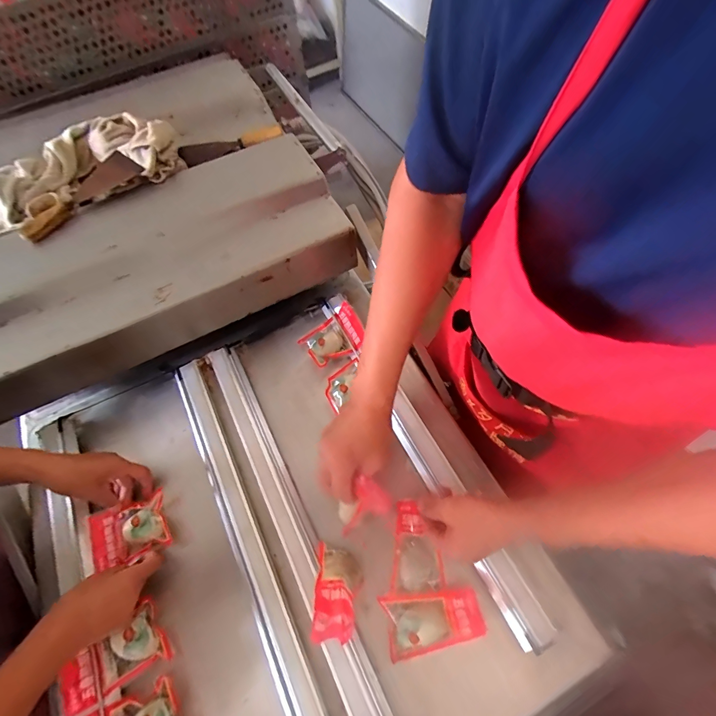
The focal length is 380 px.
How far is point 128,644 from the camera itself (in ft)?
1.58

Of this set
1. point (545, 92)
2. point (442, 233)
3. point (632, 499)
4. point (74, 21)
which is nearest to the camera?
point (545, 92)

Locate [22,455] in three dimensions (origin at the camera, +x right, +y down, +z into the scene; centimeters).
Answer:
(-43.2, 12.6, 48.5)

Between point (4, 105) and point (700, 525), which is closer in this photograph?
point (700, 525)

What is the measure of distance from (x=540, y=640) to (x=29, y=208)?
37.09 inches

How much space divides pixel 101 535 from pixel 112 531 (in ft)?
0.07

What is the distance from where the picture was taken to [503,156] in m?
0.24

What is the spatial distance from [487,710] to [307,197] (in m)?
0.77

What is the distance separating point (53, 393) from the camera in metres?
0.58

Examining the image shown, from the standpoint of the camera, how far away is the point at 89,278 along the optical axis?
58.0cm

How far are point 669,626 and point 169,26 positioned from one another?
1.72 meters

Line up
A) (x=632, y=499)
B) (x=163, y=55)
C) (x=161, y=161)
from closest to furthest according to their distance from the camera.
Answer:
1. (x=632, y=499)
2. (x=161, y=161)
3. (x=163, y=55)

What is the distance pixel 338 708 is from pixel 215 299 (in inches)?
22.91

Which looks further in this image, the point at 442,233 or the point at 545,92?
the point at 442,233

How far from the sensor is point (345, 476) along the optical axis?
43.6 centimetres

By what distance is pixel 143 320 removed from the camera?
0.56 metres

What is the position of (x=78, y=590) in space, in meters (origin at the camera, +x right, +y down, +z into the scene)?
(-0.317, 0.264, 0.426)

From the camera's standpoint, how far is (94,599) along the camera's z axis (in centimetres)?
42.6

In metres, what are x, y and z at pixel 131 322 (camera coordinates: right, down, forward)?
(-0.339, -0.053, 0.563)

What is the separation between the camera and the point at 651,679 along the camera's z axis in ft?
2.08

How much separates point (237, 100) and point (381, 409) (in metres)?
0.73

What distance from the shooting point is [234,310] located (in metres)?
0.64

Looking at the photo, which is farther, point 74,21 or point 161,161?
point 74,21
